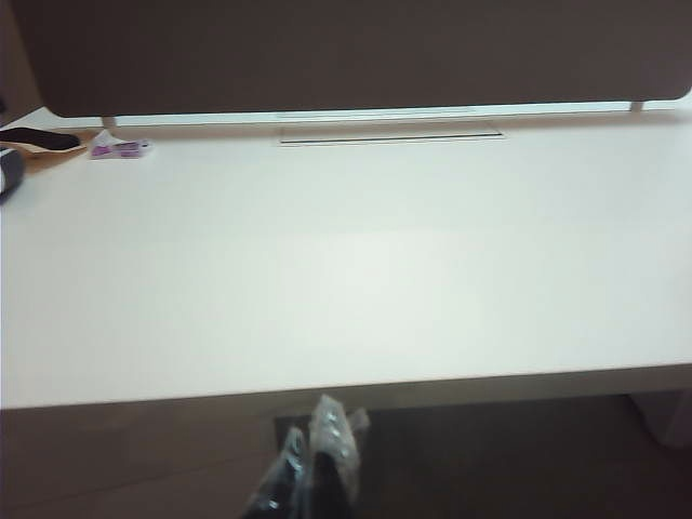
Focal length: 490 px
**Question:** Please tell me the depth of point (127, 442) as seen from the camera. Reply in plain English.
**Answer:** From the viewpoint of this photo, point (127, 442) is 13 inches away.

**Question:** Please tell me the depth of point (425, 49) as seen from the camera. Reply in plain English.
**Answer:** From the viewpoint of this photo, point (425, 49) is 34 inches away.

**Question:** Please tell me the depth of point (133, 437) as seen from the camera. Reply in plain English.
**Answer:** From the viewpoint of this photo, point (133, 437) is 12 inches away.

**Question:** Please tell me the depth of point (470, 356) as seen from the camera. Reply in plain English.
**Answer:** From the viewpoint of this photo, point (470, 356) is 13 inches away.

